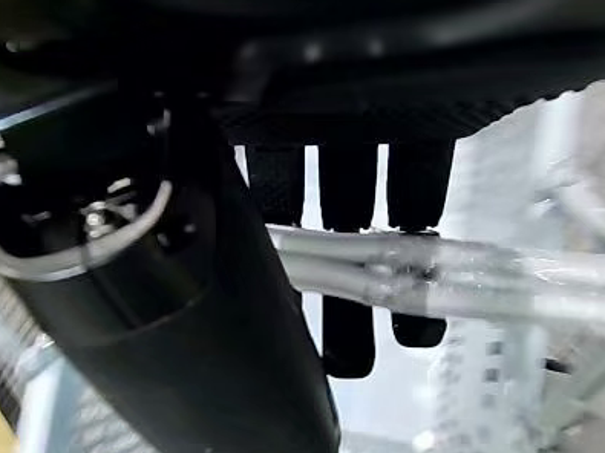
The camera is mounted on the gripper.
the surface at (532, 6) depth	2.4 inches
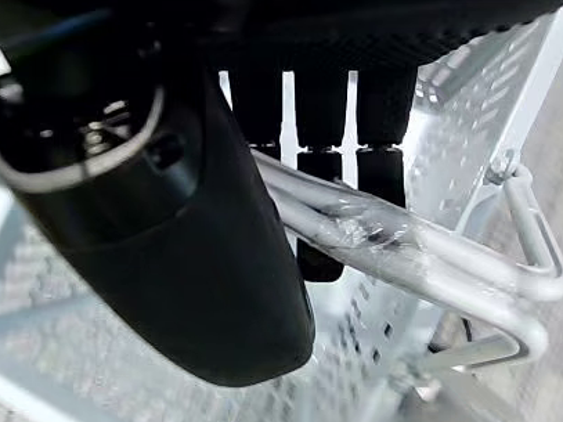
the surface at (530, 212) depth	6.2 inches
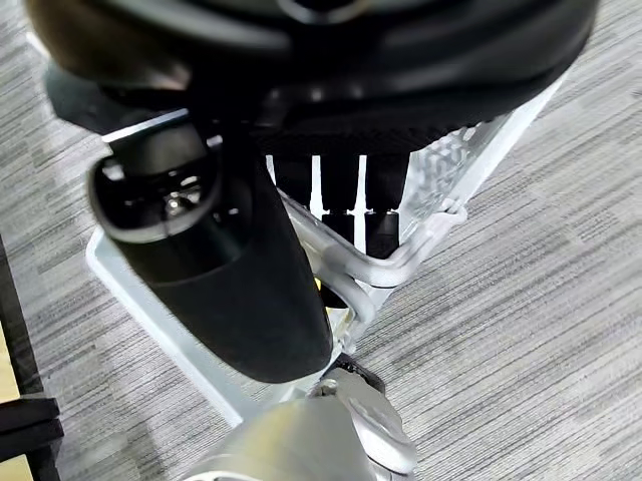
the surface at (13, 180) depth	31.5 inches
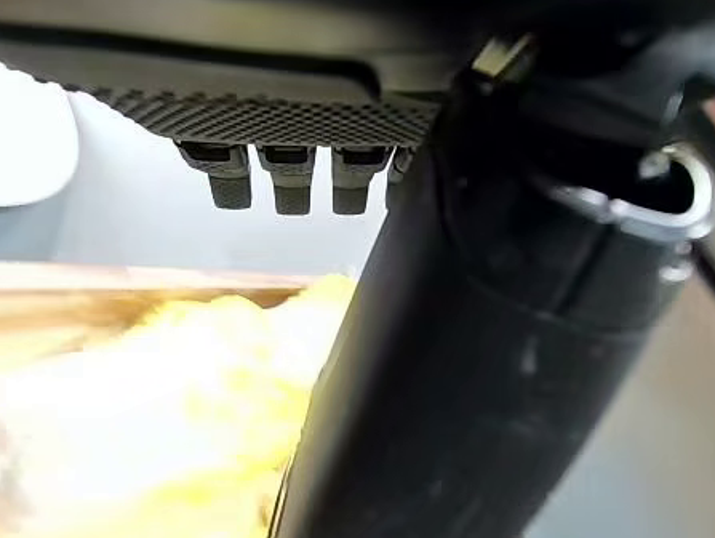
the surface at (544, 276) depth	1.9 inches
